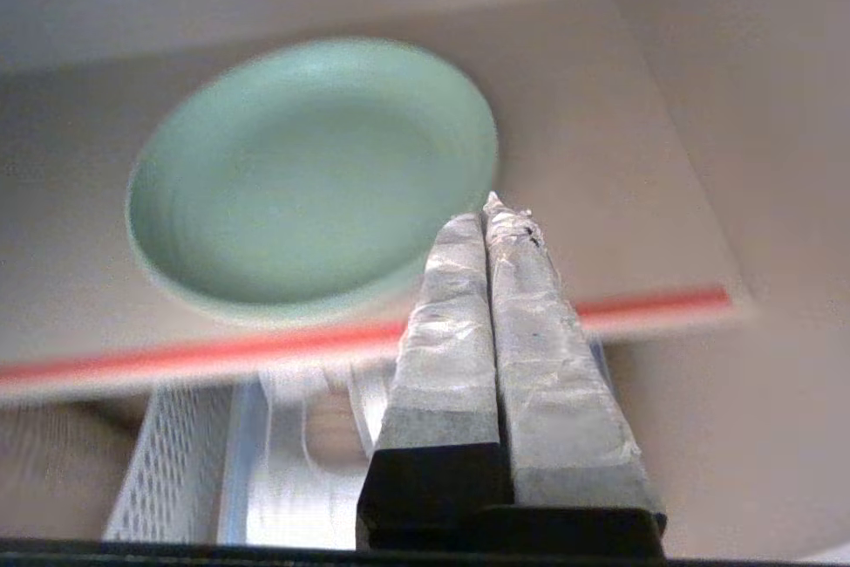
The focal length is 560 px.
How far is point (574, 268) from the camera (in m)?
0.279
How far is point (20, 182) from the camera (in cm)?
36.2
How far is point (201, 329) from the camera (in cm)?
28.5
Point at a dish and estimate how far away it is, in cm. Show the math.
Position in the image: (314, 174)
Opposite edges: (129, 223), (496, 133)
Size in pixels = √((496 − 129)² + (223 − 133)²) = 378 px
Physical size ≈ 20.6 cm
Depth = focal length × physical size ÷ size in pixels = 560 × 20.6 ÷ 378 = 30.5 cm
